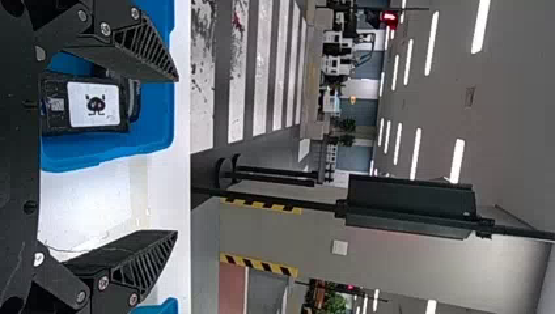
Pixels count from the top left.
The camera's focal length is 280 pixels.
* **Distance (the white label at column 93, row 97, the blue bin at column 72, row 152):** 8 cm
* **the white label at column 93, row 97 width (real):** 6 cm
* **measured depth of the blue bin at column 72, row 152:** 34 cm
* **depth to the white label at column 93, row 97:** 37 cm
